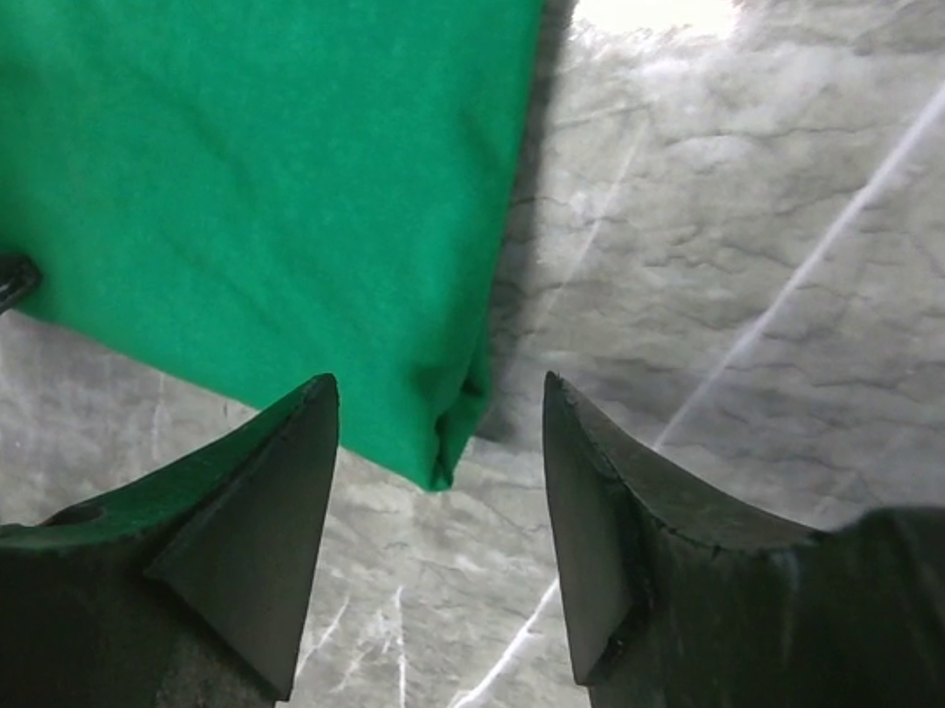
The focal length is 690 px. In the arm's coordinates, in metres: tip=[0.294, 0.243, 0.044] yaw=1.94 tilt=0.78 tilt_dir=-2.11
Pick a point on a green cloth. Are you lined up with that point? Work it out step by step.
Green cloth: at (248, 100)
Where the gripper would land if lowered straight down: (508, 349)
Offset right in the picture: about -0.076 m
Offset up in the picture: about 0.062 m
Picture right, in the arm's axes = (cos(yaw), sin(yaw)) = (cos(1.94), sin(1.94)) = (-0.361, 0.933)
Picture up, in the arm's axes = (-sin(yaw), cos(yaw)) = (-0.933, -0.361)
Move = offset right * picture right + offset up * picture up = -0.076 * (-0.361, 0.933) + 0.062 * (-0.933, -0.361) = (-0.030, -0.093) m
Target = tip + move = (0.294, 0.243) + (-0.030, -0.093) = (0.264, 0.150) m
Distance to move = sqrt((-0.030)^2 + (-0.093)^2) = 0.098 m
Lined up (within 0.02 m)? 0.098 >= 0.02, so no
